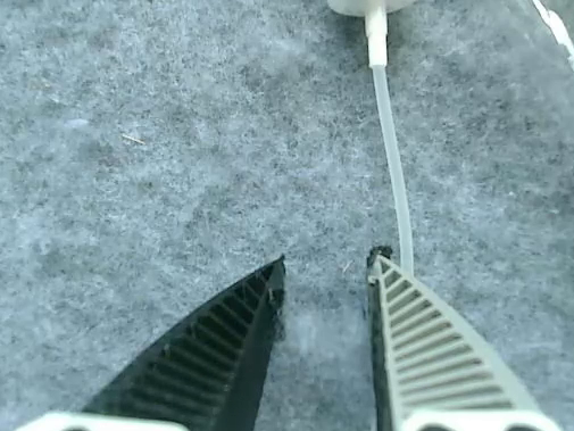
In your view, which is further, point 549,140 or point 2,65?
point 2,65

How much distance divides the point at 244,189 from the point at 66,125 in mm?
54

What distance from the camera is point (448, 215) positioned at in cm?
12.7

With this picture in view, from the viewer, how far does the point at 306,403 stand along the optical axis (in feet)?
0.43

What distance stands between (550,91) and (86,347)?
136 millimetres

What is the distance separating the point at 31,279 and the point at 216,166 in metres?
0.06

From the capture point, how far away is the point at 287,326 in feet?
0.43

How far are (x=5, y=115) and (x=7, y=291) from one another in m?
0.05

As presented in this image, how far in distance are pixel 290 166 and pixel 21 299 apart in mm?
83

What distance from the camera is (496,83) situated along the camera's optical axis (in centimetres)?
12.6

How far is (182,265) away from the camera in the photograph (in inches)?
5.39

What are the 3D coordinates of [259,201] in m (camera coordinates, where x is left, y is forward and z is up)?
(0.007, 0.134, 0.004)

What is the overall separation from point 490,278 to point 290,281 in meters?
0.05

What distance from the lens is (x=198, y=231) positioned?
13.6 centimetres

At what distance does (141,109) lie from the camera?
140mm

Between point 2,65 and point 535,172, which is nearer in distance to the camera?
point 535,172

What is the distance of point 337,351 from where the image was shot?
129mm

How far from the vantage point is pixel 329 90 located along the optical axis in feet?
0.43

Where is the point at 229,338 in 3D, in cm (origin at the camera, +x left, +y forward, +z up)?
(1.1, 10.3, -2.4)

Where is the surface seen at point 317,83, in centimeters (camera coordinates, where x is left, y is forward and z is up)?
(-0.8, 13.2, 3.4)

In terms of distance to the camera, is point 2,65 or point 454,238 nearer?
point 454,238
